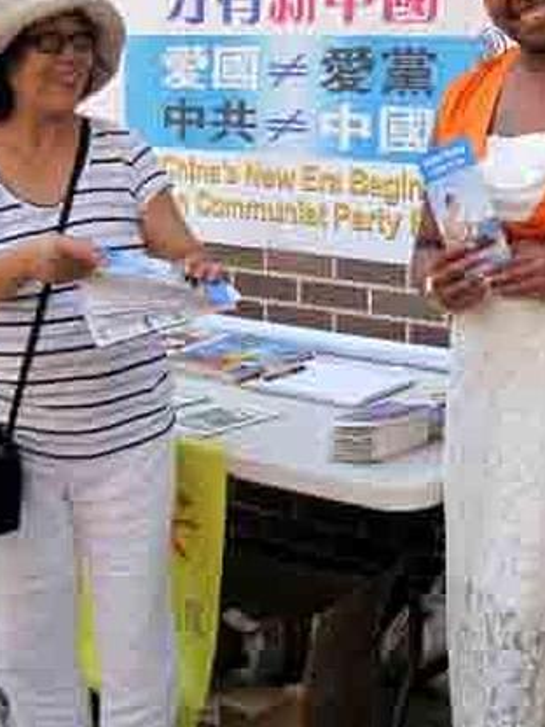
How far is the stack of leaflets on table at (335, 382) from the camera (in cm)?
358.8
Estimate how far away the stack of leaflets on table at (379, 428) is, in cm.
305.5
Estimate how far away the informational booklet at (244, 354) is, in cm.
381.8
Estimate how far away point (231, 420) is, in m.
3.34
